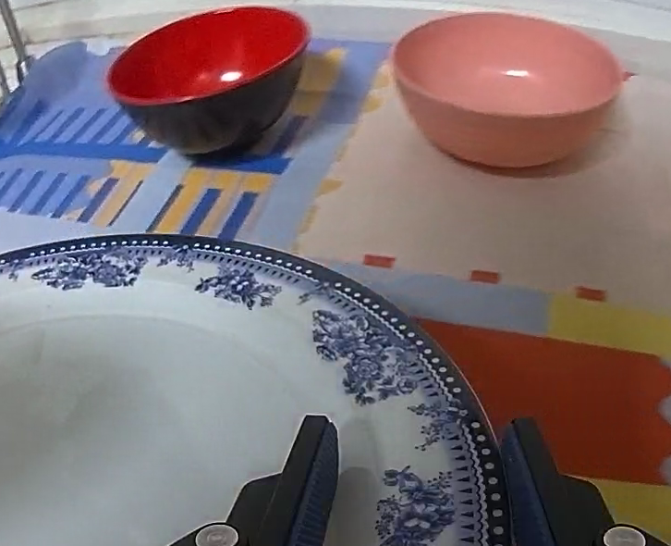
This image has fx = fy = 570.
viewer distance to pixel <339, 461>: 13 cm.
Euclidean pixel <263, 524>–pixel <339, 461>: 5 cm.
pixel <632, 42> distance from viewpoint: 32 cm.
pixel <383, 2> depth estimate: 37 cm.
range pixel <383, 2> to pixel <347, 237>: 20 cm.
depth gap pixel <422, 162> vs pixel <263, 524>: 22 cm.
